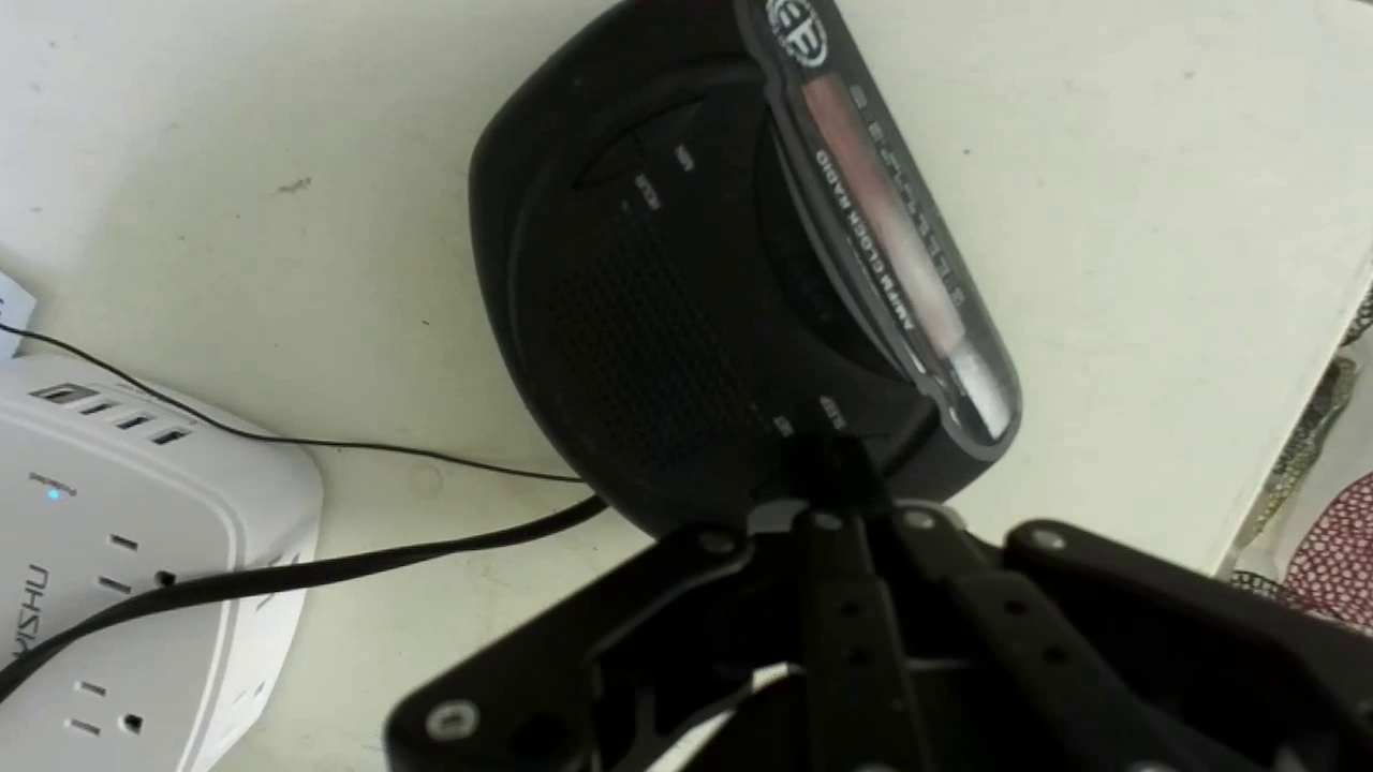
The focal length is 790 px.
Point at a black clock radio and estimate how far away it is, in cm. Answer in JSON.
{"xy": [736, 309], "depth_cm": 16.3}
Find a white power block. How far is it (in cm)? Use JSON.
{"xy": [150, 502], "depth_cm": 19.3}
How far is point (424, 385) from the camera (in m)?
0.225
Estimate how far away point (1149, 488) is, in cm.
22.2
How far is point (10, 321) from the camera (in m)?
0.225
